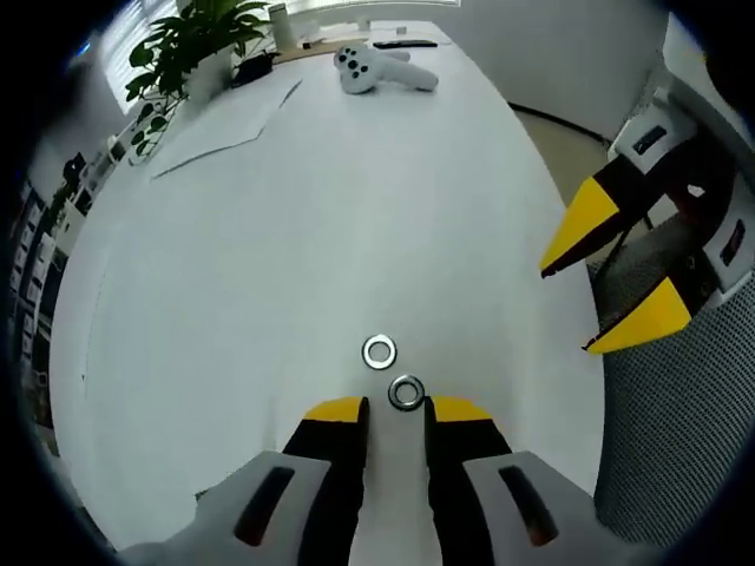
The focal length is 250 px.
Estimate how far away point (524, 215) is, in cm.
17.2
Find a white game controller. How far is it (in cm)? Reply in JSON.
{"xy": [362, 76], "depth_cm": 23.9}
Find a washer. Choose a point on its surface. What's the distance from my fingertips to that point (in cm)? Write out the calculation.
Where the fingertips would meet: pixel (385, 382), depth ~ 12.4 cm
Washer: pixel (407, 380), depth ~ 13.0 cm
Ahead = object depth - fingertip depth = 13.0 - 12.4 = 0.6 cm
Right of the fingertips ~ 1.2 cm
Down from the fingertips ~ 0.1 cm
Straight-line distance = sqrt(ahead**2 + right**2 + down**2) = sqrt(0.6**2 + 1.2**2 + 0.1**2) = 1.3 cm
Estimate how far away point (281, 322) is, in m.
0.15
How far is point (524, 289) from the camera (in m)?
0.15
